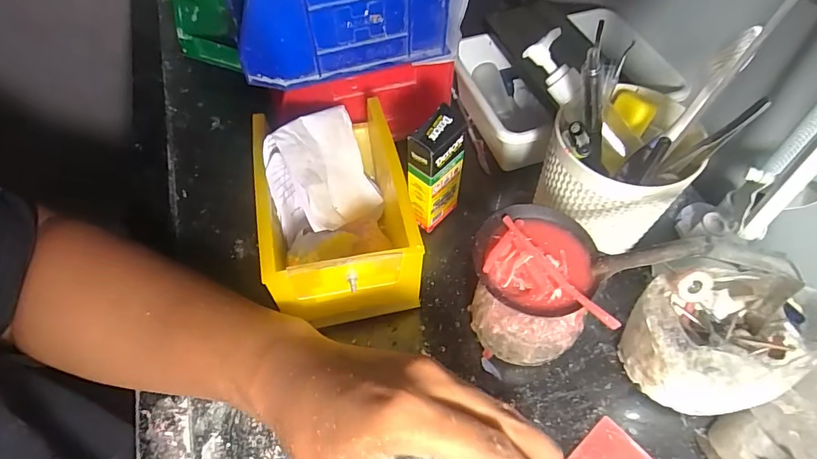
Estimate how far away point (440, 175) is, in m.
0.348
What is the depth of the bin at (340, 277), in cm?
35.6
